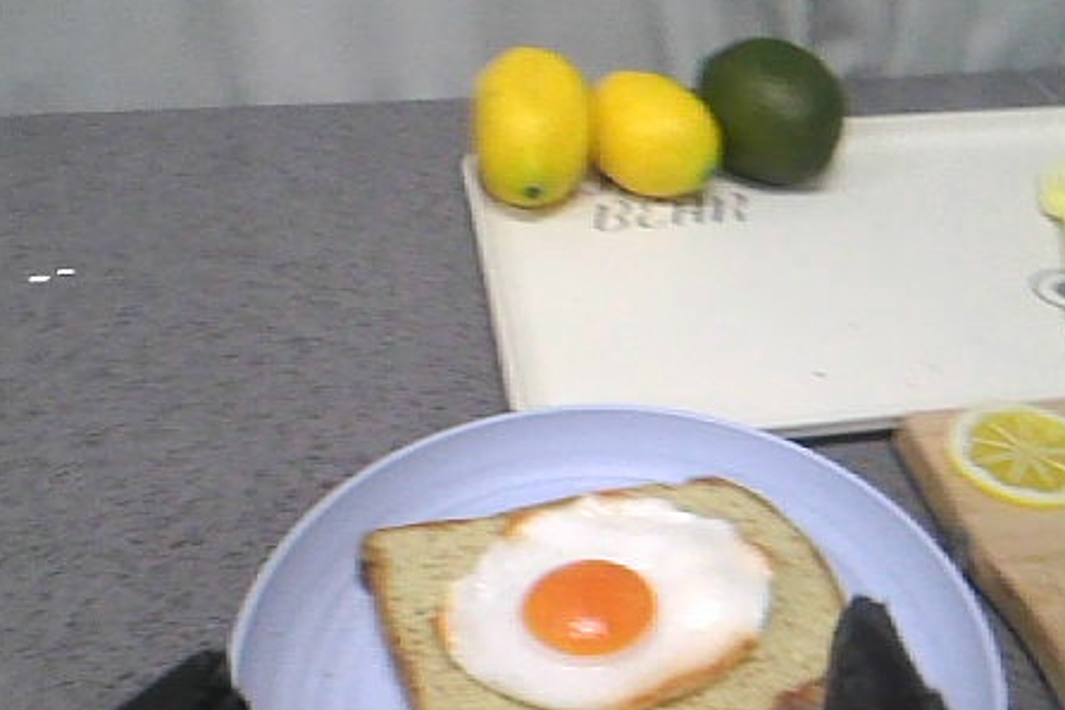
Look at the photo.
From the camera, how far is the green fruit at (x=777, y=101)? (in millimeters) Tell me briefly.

The green fruit at (x=777, y=101) appears at a camera distance of 585 mm.

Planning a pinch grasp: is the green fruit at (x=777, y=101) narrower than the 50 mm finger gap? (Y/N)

N

